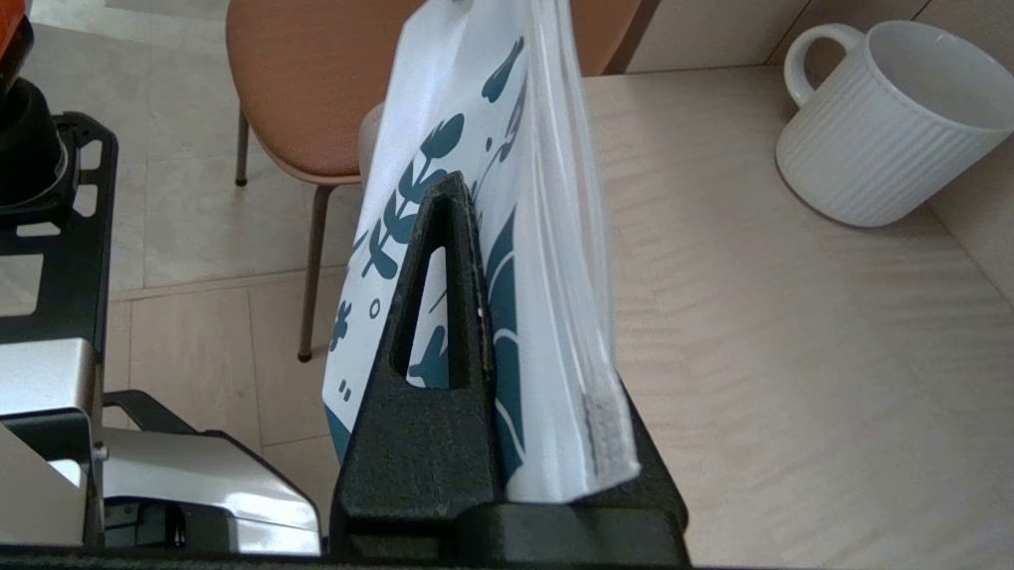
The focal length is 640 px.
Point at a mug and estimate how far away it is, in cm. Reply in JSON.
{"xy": [893, 119], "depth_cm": 34.1}
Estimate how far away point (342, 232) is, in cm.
125.6
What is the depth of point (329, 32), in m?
0.89
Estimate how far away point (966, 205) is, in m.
0.40
